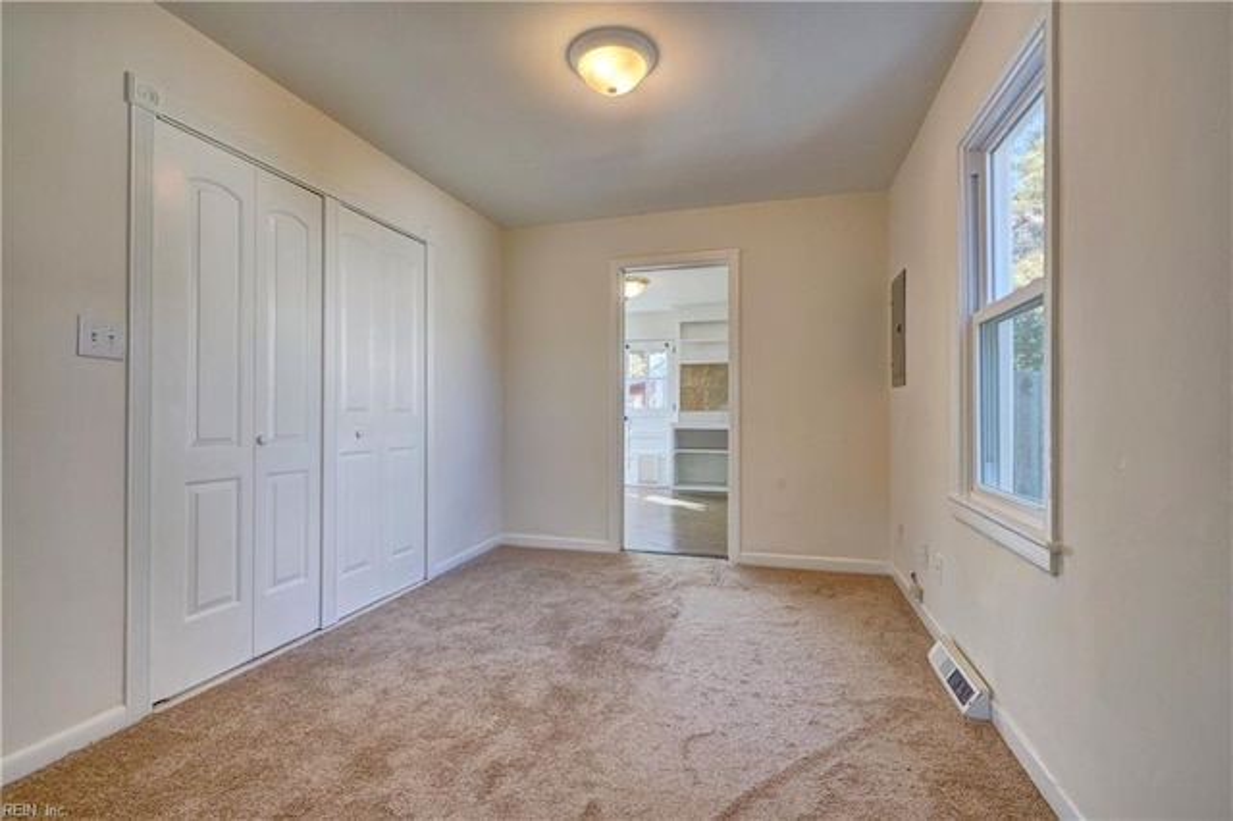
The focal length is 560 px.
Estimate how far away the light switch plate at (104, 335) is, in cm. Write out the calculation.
Edges: (76, 337), (125, 337)
Actual span: about 15.2 cm
Apparent span = 125 - 76 = 49 px
Distance from the camera = focal length * actual span / apparent span = 560 * 15.2 / 49 = 173.7 cm
